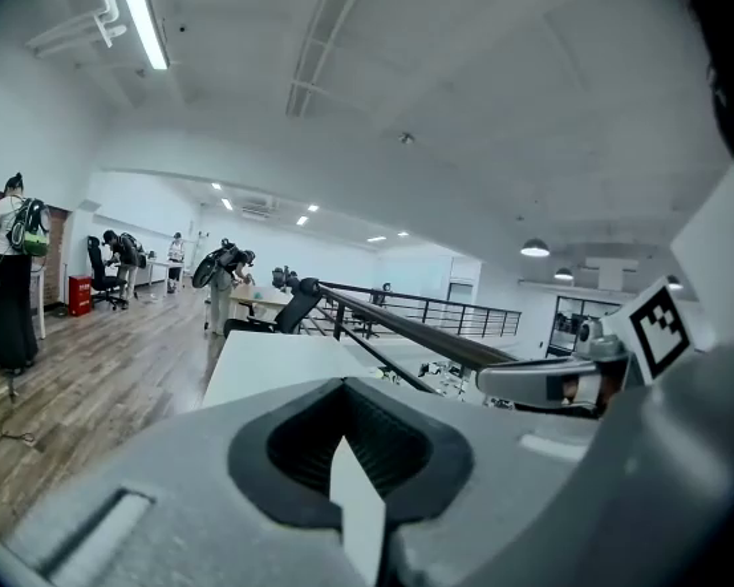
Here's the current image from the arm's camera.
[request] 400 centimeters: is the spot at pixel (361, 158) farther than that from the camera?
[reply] no
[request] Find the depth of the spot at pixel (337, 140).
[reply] 256 centimeters
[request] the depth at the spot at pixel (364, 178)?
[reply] 291 centimeters
